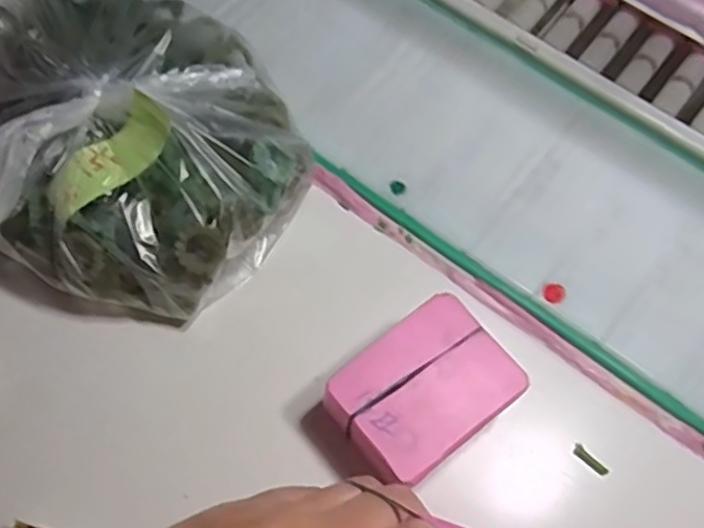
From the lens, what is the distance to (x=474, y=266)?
1.142ft

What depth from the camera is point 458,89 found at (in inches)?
15.23

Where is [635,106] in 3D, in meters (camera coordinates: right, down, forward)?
(0.152, -0.083, 0.400)

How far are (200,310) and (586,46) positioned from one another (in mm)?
265

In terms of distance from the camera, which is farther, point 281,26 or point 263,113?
point 281,26

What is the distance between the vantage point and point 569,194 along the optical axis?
0.360 meters

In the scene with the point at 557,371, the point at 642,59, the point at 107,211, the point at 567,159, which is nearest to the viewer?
the point at 107,211

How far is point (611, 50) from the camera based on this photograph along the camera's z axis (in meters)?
0.417

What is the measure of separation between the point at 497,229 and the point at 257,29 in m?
0.174

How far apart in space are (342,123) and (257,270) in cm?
9.2

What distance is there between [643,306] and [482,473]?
11.2 centimetres

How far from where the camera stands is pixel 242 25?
1.291ft

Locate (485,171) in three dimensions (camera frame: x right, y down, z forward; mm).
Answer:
(67, -45, 368)

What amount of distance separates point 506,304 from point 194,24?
218 mm

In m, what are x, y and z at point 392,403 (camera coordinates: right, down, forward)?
(0.017, 0.059, 0.282)

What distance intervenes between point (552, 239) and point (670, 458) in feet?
0.382

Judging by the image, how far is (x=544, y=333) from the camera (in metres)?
0.340

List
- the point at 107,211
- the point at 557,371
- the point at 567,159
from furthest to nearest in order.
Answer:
1. the point at 567,159
2. the point at 557,371
3. the point at 107,211

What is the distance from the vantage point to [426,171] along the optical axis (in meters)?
0.365

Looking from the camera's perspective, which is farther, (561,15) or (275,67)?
(561,15)

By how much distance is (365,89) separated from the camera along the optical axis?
0.383m

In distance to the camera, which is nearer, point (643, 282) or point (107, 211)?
point (107, 211)

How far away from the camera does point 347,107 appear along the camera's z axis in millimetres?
377
